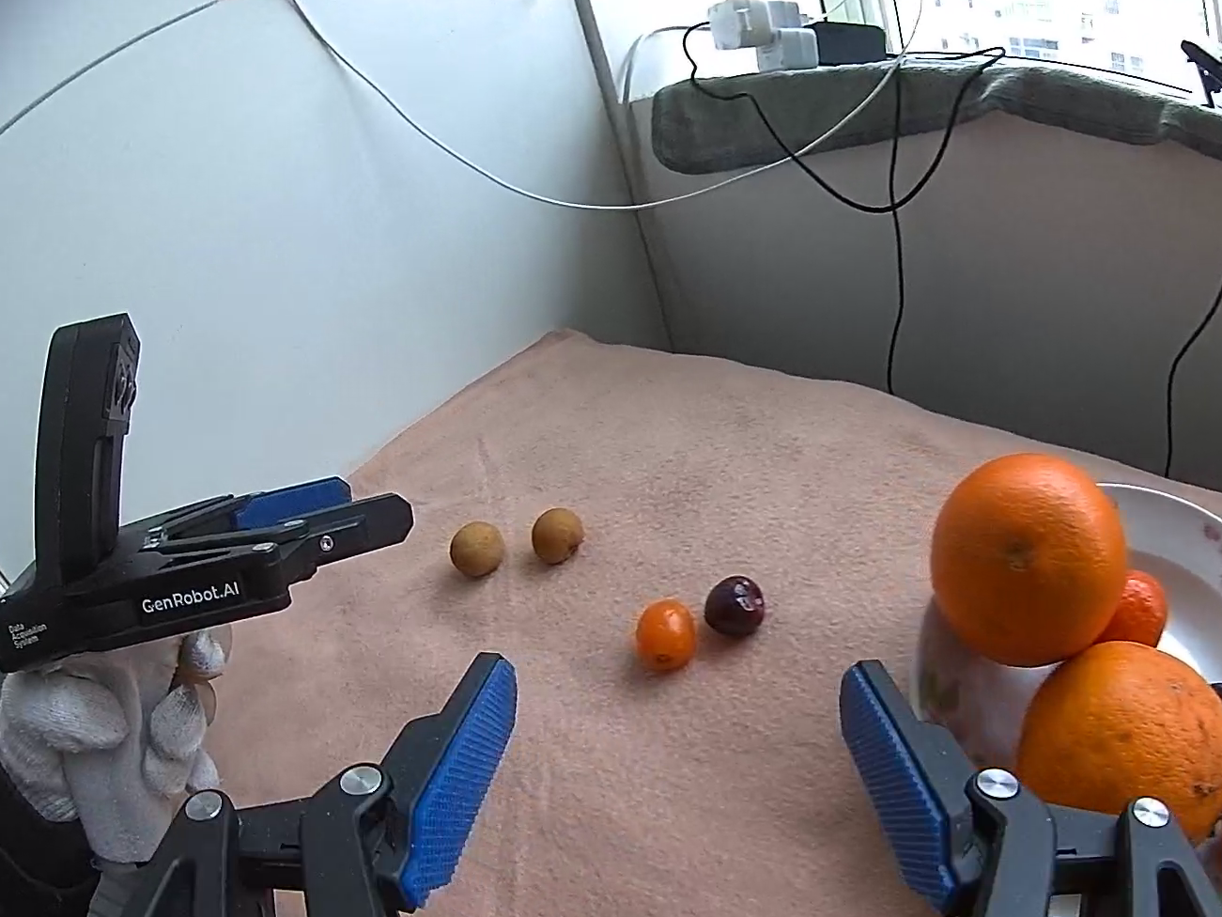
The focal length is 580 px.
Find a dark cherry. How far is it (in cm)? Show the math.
Pixel: (734, 604)
Endpoints: (704, 606), (765, 606)
Size in pixels = 765 - 704 = 61 px
Actual size ~ 2.4 cm
Distance = focal length * actual size / size in pixels = 580 * 2.4 / 61 = 22.8 cm
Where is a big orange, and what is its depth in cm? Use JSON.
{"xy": [1026, 549], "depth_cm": 12.5}
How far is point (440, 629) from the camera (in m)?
0.268
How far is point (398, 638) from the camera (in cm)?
26.7
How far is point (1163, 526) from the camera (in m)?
0.177
